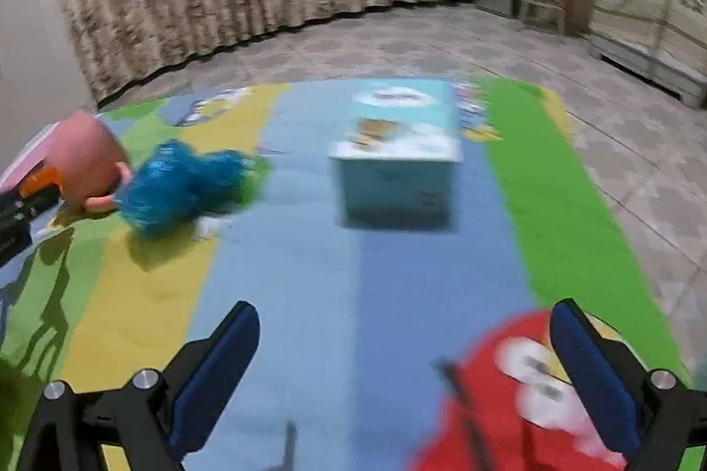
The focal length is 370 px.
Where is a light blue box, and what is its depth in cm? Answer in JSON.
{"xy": [396, 157], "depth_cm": 20.7}
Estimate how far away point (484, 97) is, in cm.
34.6
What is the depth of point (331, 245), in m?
0.22
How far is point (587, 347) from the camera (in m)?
0.08
